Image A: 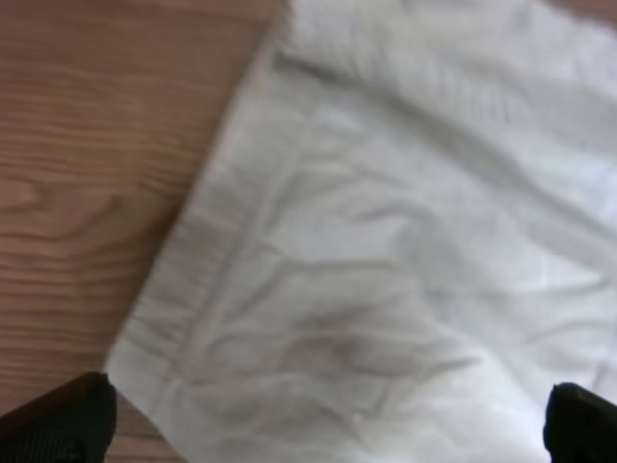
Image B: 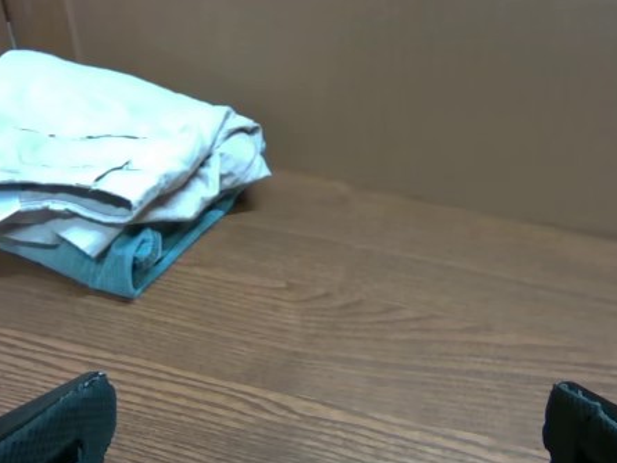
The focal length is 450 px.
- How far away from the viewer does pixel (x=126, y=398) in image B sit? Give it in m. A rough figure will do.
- Looks like 0.29m.
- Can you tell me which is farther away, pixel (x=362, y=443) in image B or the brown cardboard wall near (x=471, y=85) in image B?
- The brown cardboard wall near (x=471, y=85) in image B is further.
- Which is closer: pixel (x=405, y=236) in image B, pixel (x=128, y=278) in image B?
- Pixel (x=128, y=278) in image B is closer.
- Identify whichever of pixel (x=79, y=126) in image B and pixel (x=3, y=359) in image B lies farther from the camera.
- It's pixel (x=79, y=126) in image B.
